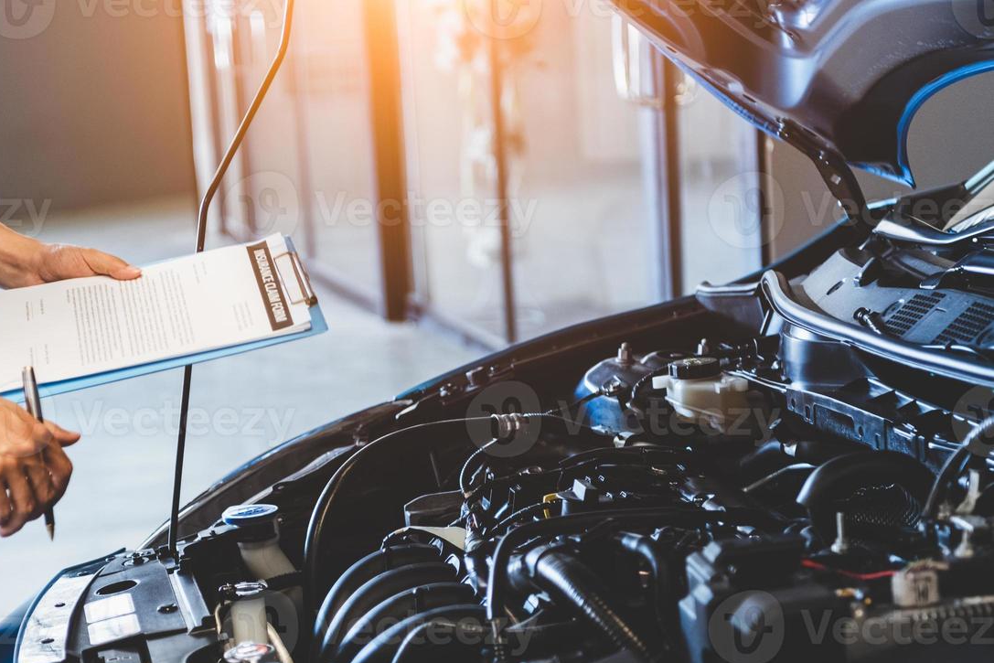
Prompt: How far is the pen at (38,416) away from the clipboard at (290,284)? Tell me briefly.
Response: 0.29 m

Prompt: How far away does the surface at (815,329) sit from the point where this was shot? Tell me briefly.
Response: It's about 1.80 m away.

Prompt: Depth reading at the clipboard at (290,284)? Tell me briefly.
Response: I'd say 1.66 m.

Prompt: Tell which is farther away: the white paper form at (144,315) or the surface at (739,628). Tell me briefly.
Response: The white paper form at (144,315) is further away.

Prompt: Quick check: how far is the white paper form at (144,315) from the surface at (867,625)? Tell me briefly.
Response: Somewhere around 0.66 m.

Prompt: How much distance separates the camera from the pen at (38,416)? Tell me briefly.
Response: I'd estimate 1.47 m.

Prompt: Find out if the surface at (867,625) is farther than 3 m from the camera
(Y/N)
Response: N

Prompt: Estimate the true distance between the surface at (552,380) and the surface at (815,329). Tell me briefly.
Response: It's about 0.34 m.

